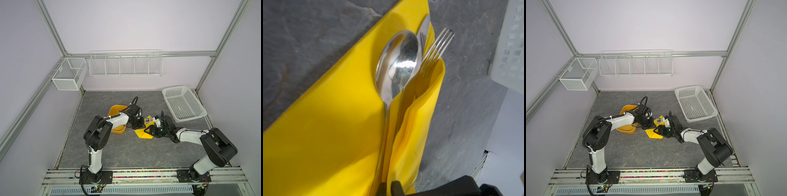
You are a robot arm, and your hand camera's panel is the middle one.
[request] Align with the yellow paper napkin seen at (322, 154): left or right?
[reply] Left.
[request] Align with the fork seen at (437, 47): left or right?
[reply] Right.
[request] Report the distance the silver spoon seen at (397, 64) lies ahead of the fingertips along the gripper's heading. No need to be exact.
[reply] Approximately 3 centimeters.
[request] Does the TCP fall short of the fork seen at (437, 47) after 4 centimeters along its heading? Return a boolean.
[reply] True
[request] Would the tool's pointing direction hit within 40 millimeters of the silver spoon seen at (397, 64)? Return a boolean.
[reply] False
